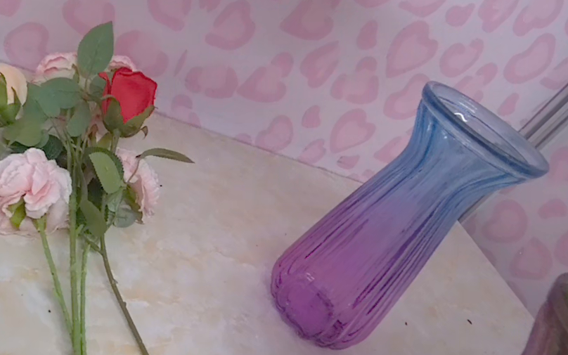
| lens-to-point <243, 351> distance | 404 millimeters |
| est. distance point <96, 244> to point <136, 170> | 73 millimeters |
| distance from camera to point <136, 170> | 411 millimeters |
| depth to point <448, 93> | 423 millimeters |
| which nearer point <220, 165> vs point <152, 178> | point <152, 178> |
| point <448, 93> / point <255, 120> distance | 352 millimeters |
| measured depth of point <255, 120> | 732 millimeters |
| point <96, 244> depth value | 381 millimeters |
